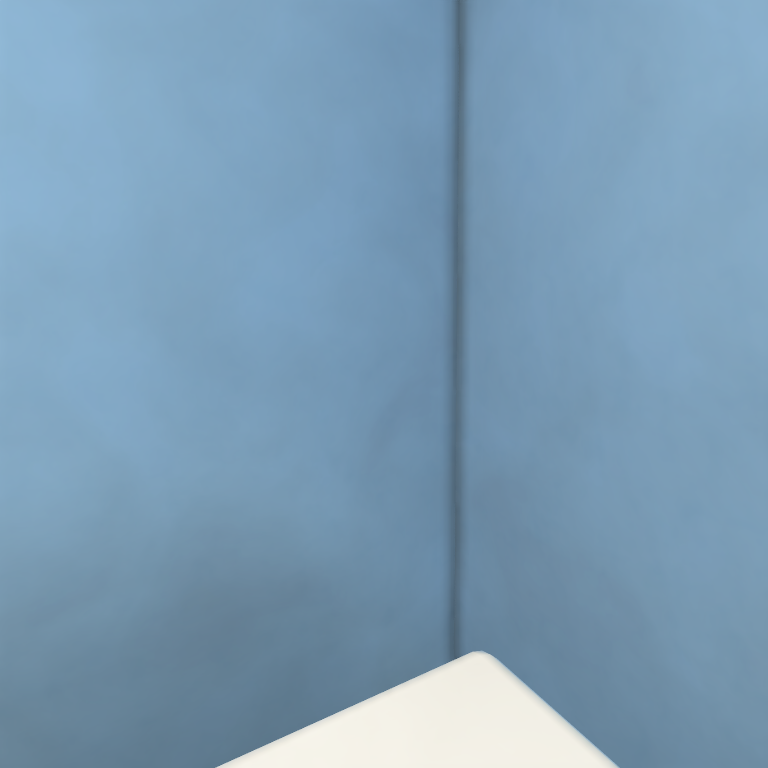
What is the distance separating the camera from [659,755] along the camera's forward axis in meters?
1.044

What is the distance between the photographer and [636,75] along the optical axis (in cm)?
88.2

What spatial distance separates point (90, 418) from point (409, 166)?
2.256 feet

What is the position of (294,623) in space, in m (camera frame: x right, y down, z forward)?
(-0.175, 0.469, 1.290)

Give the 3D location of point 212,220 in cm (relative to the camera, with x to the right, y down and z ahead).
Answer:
(-26.8, -25.6, 102.9)

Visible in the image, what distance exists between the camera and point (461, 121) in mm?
1208

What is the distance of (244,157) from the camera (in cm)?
103.2

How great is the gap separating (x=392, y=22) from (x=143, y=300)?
0.620 meters

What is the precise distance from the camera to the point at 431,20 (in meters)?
1.140

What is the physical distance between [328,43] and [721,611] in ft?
3.388

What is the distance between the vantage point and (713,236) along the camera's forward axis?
0.826m

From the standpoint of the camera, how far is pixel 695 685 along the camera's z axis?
96.2 centimetres

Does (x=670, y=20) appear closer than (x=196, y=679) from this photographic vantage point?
Yes

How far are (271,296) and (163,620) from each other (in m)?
0.593

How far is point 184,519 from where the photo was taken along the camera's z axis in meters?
1.122

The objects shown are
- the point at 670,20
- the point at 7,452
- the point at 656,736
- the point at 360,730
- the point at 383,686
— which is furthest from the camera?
the point at 383,686

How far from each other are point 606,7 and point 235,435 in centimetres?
85.7

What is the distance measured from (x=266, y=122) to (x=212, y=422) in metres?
0.492

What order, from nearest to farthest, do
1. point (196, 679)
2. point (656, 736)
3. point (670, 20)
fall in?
point (670, 20)
point (656, 736)
point (196, 679)

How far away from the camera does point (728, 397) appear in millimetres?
844

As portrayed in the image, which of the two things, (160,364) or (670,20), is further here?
(160,364)

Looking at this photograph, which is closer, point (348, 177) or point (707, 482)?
point (707, 482)

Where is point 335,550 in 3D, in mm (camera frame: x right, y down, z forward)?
(-96, 328, 1299)
